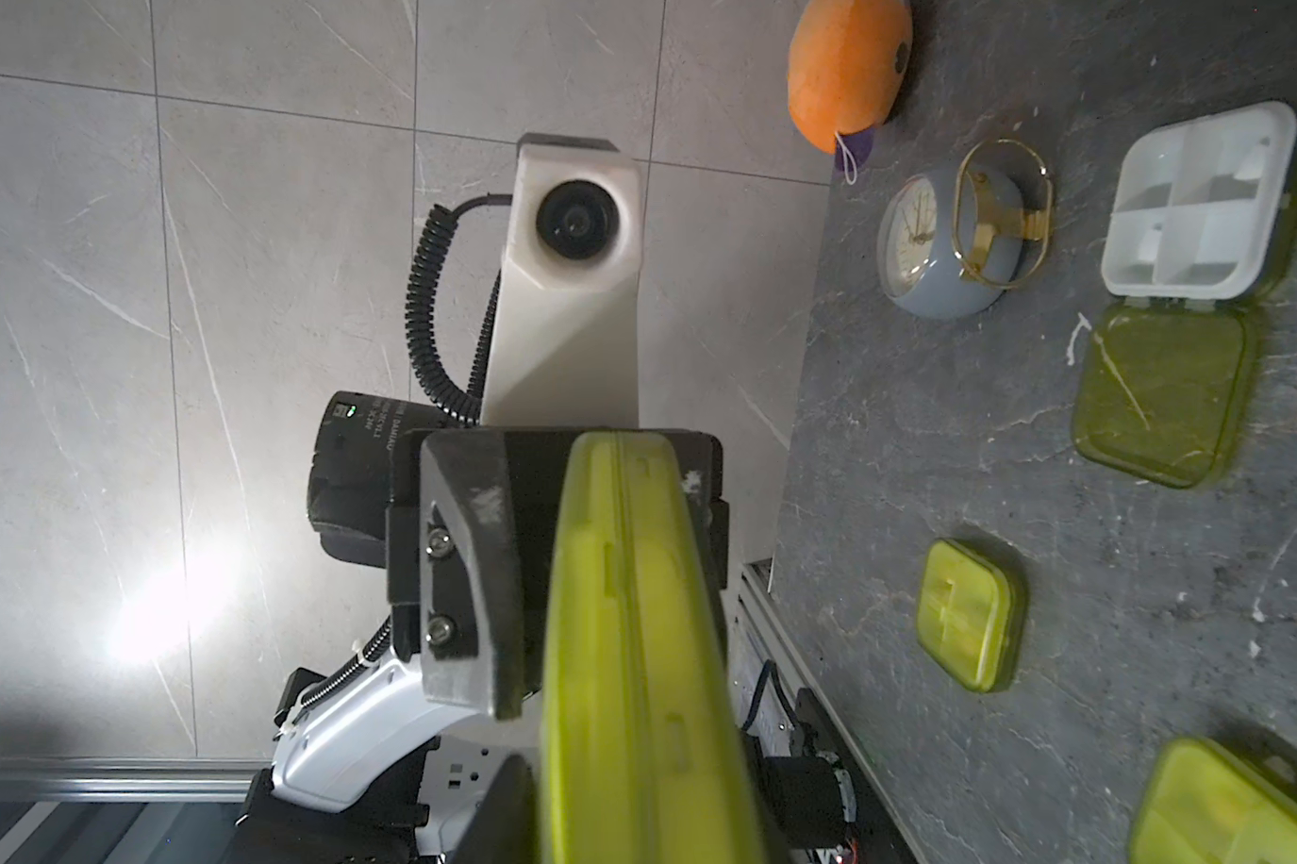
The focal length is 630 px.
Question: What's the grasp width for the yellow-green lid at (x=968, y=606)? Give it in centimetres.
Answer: 6.2 centimetres

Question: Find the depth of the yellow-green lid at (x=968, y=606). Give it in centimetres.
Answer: 37.0 centimetres

